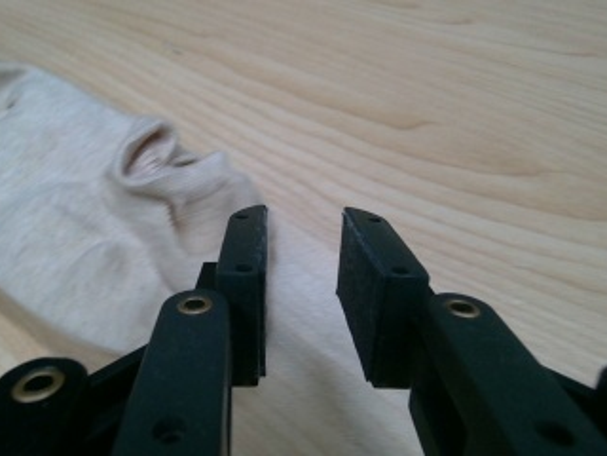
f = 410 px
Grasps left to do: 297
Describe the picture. A black two-fingered gripper is held over a pale piece of fabric lying on a light wood-grain surface.
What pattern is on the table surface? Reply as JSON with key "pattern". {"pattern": "wood grain"}
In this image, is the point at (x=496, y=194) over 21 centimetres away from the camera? No
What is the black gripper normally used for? Grasping and holding objects
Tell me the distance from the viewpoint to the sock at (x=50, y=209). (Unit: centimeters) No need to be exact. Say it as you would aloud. Fourteen centimetres
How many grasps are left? There are 297 grasps left to do.
